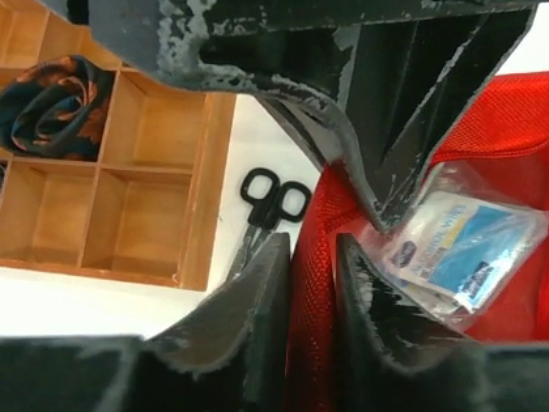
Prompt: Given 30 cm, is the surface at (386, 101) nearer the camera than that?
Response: Yes

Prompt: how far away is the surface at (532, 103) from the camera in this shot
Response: Maybe 15.7 cm.

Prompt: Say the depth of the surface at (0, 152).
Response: It's roughly 48.1 cm from the lens.

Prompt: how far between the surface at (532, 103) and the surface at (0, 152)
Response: I'd say 46.4 cm.

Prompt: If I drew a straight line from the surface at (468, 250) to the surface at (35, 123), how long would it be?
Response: 37.2 cm

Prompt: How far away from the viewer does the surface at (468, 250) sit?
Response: Looks like 19.6 cm.

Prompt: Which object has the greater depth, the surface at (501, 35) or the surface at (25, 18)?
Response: That would be the surface at (25, 18).

